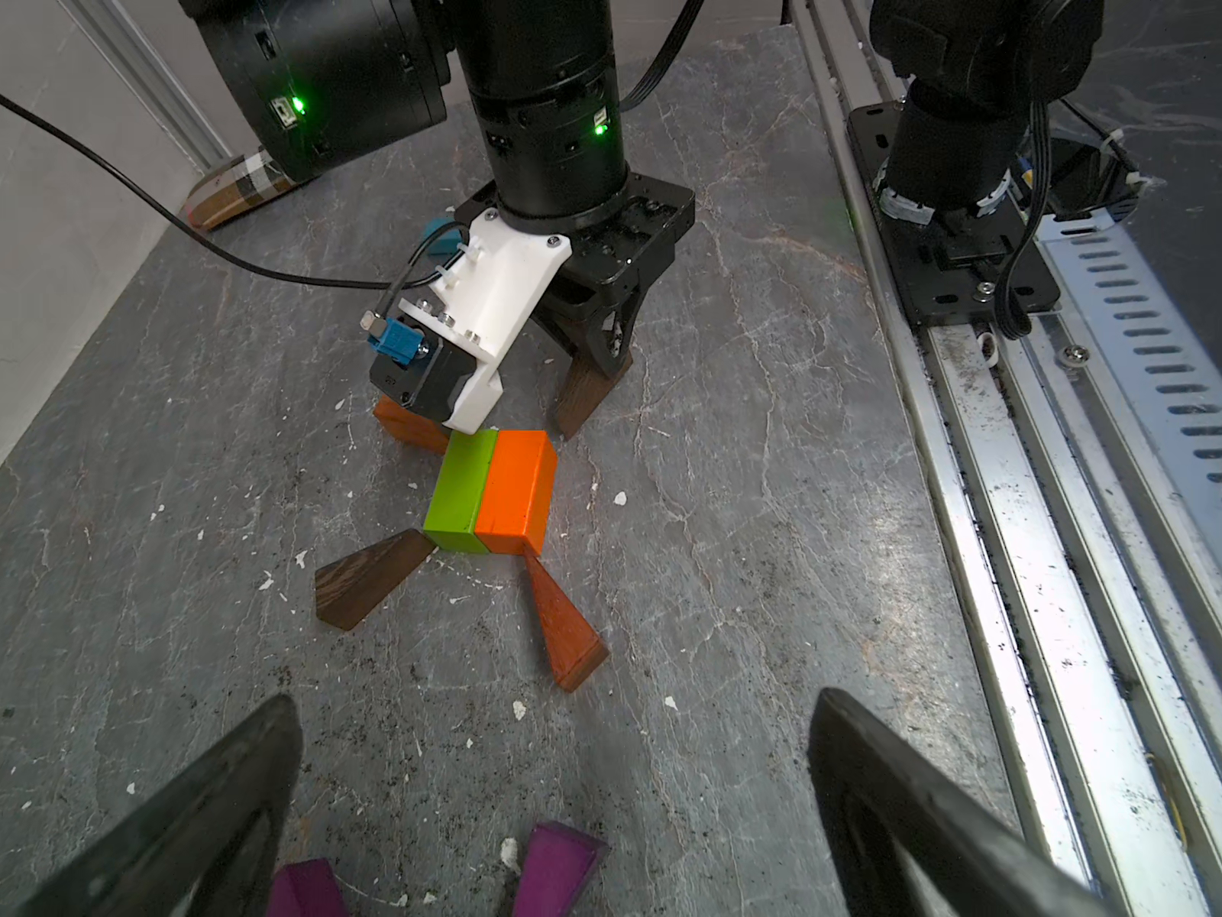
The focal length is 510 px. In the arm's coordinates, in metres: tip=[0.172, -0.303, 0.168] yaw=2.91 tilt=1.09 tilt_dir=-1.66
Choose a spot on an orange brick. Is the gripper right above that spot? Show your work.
Orange brick: pixel (517, 491)
Where the gripper would land: (655, 776)
Gap right in the image: about -0.054 m
Gap up in the image: about 0.120 m
Image right, in the arm's axes = (cos(yaw), sin(yaw)) = (cos(2.91), sin(2.91)) = (-0.973, 0.230)
Image up, in the arm's axes = (-sin(yaw), cos(yaw)) = (-0.230, -0.973)
Move = gap right * image right + gap up * image up = -0.054 * (-0.973, 0.230) + 0.120 * (-0.230, -0.973) = (0.025, -0.129) m
Goal = tip + move = (0.172, -0.303) + (0.025, -0.129) = (0.197, -0.432) m
Length of the move = sqrt(0.025^2 + (-0.129)^2) = 0.131 m
Lined up (within 0.02 m)? 0.131 >= 0.02, so no
